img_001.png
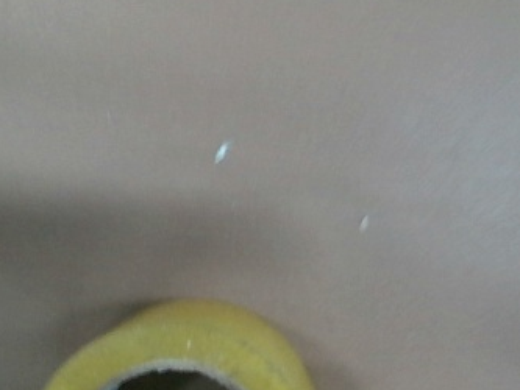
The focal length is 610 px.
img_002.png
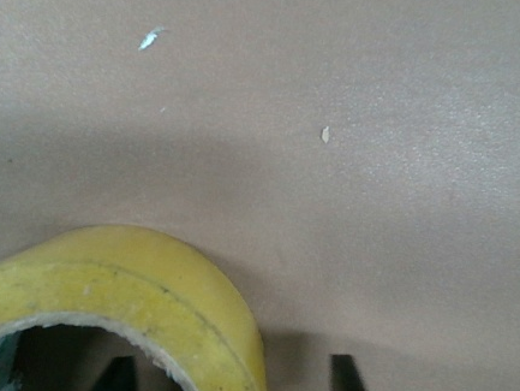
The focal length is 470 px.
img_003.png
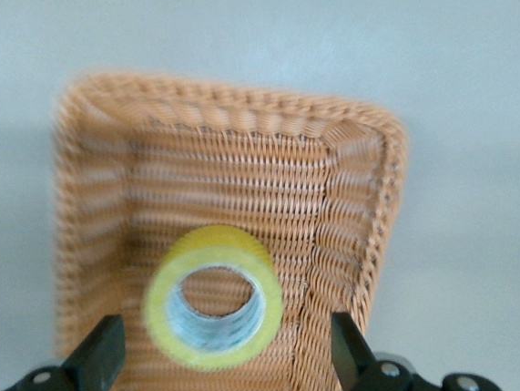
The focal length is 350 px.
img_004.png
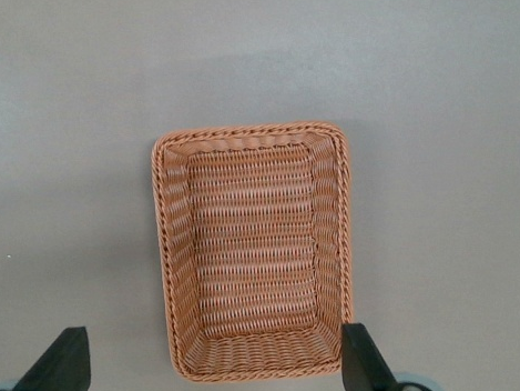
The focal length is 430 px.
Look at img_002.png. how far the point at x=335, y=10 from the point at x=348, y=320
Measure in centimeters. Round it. Straight line: 10 cm.
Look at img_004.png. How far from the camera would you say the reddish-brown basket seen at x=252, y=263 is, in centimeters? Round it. Approximately 61 cm.
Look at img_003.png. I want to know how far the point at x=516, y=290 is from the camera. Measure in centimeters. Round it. 36 cm, roughly.
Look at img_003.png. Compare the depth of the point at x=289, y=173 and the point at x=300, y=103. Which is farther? Looks like the point at x=289, y=173.
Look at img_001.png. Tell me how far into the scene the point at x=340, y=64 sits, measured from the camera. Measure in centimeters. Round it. Maybe 25 cm.
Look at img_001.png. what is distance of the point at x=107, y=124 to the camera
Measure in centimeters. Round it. Its depth is about 26 cm.
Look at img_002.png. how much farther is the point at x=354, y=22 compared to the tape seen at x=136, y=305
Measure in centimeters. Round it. 4 cm behind.
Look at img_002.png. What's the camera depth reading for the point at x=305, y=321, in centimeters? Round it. Depth: 16 cm.
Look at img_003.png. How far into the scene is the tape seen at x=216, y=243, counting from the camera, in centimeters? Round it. It's about 27 cm away.
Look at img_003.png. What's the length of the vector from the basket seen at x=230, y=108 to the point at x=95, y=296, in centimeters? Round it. About 19 cm apart.
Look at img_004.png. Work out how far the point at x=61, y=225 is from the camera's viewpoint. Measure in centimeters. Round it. Maybe 60 cm.
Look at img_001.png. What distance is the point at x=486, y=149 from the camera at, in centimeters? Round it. It's roughly 25 cm from the lens.
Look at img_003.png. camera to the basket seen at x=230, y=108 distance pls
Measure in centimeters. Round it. It's about 25 cm away.
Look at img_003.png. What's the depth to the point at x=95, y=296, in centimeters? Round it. The camera is 29 cm from the point at x=95, y=296.
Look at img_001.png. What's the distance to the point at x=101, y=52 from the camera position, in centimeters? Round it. The depth is 26 cm.
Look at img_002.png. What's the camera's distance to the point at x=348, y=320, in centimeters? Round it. 16 cm from the camera.
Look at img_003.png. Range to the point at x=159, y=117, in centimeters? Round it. 28 cm or so.
